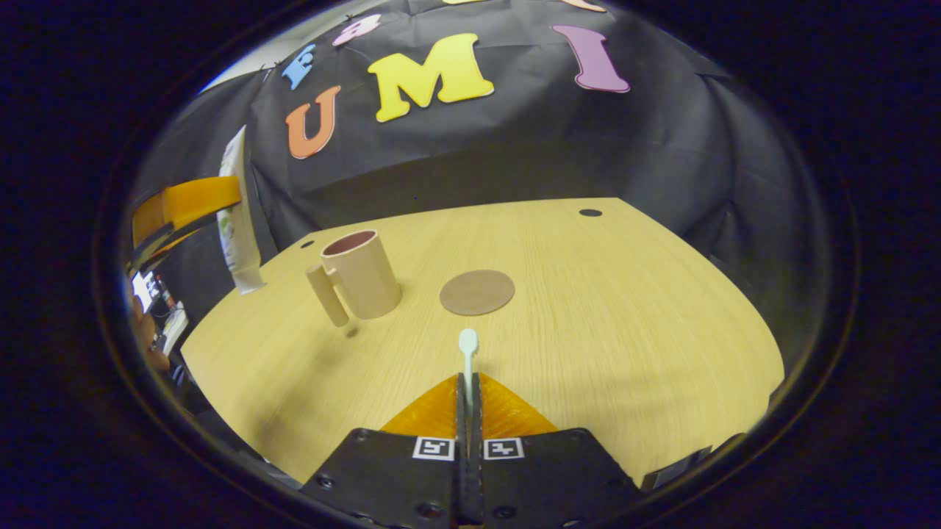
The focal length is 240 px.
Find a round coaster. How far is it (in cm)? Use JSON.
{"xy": [478, 291], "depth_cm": 30.3}
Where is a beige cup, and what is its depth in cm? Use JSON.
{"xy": [354, 270], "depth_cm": 24.8}
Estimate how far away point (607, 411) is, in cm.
12.8
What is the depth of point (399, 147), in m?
0.61
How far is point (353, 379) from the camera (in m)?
0.19
